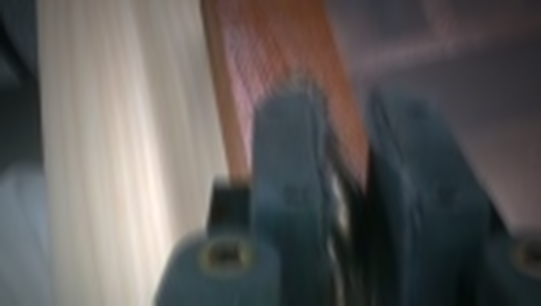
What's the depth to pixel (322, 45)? ~16.0 cm
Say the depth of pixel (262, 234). ~8.0 cm
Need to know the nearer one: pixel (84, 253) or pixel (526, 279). Pixel (526, 279)
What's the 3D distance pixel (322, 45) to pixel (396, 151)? ~7.6 cm
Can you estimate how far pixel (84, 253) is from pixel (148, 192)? ~2.8 cm
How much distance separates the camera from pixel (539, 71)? ~17.9 cm
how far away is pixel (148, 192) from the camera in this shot ~23.3 cm
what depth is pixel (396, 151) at ~8.8 cm
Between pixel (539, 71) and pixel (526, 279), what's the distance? ~12.5 cm
